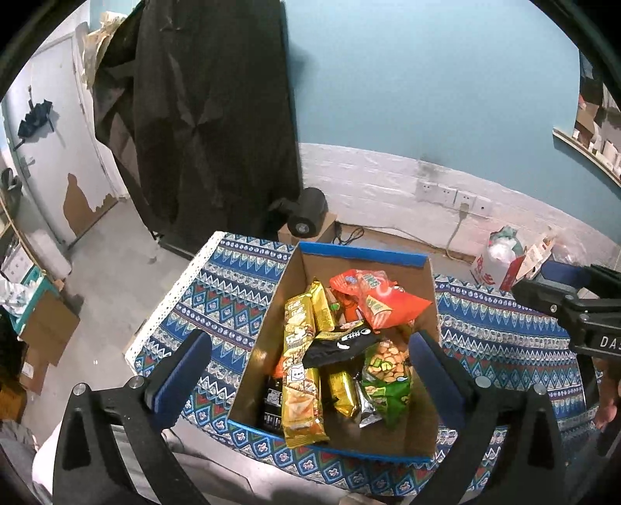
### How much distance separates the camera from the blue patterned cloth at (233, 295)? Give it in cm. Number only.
47.9

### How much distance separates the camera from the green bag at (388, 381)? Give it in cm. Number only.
25.5

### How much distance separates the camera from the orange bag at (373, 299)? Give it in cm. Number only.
25.0

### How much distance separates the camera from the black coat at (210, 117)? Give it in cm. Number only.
48.7

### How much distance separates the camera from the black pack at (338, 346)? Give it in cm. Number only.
23.6

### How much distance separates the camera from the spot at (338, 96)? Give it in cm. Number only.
71.4

